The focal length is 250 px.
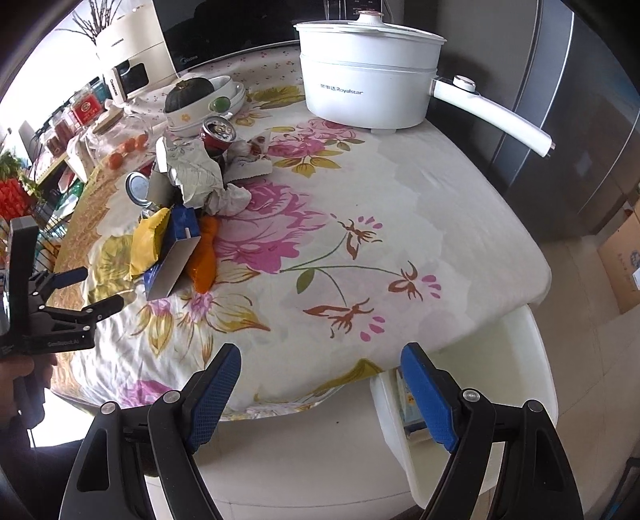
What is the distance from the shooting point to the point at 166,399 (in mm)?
67

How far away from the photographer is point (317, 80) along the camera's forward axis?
0.896 feet

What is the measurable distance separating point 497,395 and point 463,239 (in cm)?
28.7

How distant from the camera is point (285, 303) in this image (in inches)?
8.32

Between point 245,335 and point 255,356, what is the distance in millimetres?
21

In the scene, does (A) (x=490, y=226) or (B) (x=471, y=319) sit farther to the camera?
(A) (x=490, y=226)

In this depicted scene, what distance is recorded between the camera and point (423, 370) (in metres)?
0.09

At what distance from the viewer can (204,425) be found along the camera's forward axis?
68 millimetres

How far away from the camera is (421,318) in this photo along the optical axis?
7.78 inches

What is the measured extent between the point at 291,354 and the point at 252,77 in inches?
23.19

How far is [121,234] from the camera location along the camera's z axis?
0.28 m

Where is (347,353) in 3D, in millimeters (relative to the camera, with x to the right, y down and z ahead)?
(20, 57, 188)

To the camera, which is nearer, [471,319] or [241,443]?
[471,319]

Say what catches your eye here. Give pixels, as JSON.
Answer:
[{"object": "carton", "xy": [409, 400]}]

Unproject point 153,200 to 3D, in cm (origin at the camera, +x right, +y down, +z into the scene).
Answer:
(-16.8, -8.1, 19.4)

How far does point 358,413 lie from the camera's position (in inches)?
17.14

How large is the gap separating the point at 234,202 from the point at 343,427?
43.8 centimetres

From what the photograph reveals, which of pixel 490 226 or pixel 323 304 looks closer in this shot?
pixel 323 304
